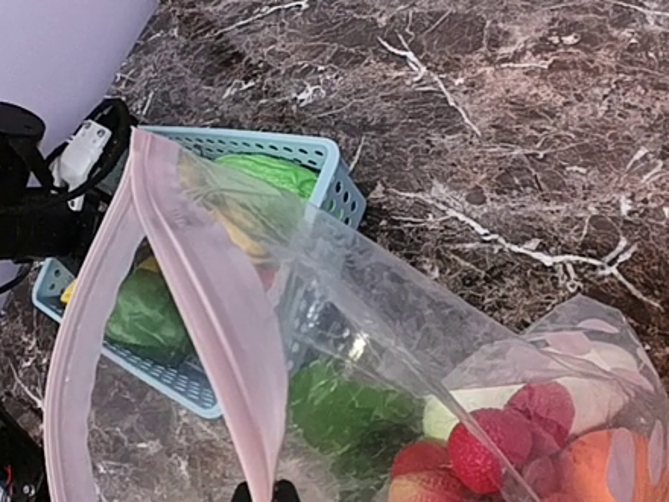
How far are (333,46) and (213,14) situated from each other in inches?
9.84

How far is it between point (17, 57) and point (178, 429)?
0.60 metres

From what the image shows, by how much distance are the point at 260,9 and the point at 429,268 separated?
43.1cm

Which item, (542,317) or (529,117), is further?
(529,117)

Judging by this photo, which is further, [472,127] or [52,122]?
[52,122]

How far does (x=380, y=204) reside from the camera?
42.5cm

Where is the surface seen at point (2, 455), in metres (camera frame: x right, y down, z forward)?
(-0.377, 0.244, 0.485)

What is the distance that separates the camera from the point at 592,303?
0.32m

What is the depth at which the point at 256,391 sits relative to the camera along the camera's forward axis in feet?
0.30

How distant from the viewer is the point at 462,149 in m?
0.41

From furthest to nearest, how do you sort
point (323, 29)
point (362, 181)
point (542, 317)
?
point (323, 29) > point (362, 181) > point (542, 317)

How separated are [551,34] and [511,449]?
35.4 cm

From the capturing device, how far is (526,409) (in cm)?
24.8

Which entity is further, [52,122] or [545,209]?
[52,122]

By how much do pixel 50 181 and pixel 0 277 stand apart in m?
0.39

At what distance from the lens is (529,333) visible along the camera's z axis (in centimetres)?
32.2

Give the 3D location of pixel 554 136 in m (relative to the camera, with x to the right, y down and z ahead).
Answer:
(0.173, -0.087, 0.377)

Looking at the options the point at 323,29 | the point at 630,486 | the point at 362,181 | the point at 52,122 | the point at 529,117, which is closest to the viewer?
the point at 630,486

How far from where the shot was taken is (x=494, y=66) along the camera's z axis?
427 mm

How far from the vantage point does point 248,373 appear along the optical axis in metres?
0.09

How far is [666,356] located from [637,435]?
0.248 feet

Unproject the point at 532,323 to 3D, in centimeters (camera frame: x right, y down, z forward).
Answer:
(13.5, 4.8, 33.4)

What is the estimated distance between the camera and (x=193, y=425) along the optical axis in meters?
0.42
